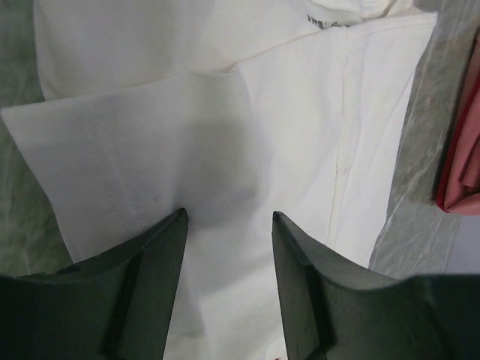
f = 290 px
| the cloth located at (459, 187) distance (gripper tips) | 386 mm. |
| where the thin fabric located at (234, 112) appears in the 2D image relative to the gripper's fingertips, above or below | Above. |
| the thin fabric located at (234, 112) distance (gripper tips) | 54 mm. |
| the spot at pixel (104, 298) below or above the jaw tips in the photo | Below. |
